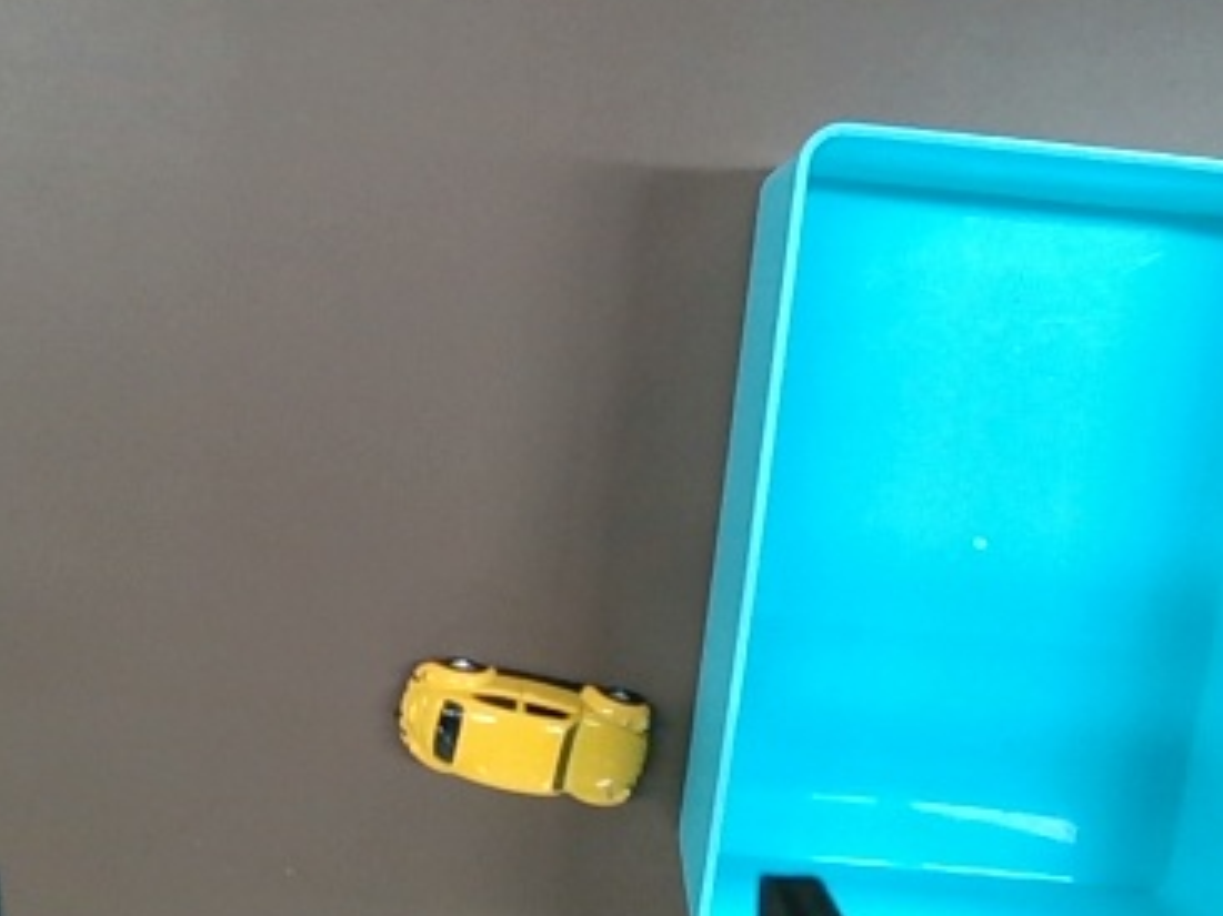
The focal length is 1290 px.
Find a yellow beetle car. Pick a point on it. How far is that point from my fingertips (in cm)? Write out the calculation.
Where the fingertips would meet: at (389, 904), depth ≈ 16.4 cm
Yellow beetle car: at (491, 727), depth ≈ 53.4 cm
Forward = object depth − fingertip depth = 53.4 − 16.4 = 37.0 cm
Right of the fingertips ≈ 1.8 cm
Down from the fingertips ≈ 6.1 cm
Distance = √(forward² + right² + down²) = √(37.0² + 1.8² + 6.1²) = 37.5 cm
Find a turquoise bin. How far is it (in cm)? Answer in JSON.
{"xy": [1101, 428], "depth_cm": 53.9}
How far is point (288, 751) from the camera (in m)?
0.569
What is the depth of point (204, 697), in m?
0.566
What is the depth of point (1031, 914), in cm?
54.4
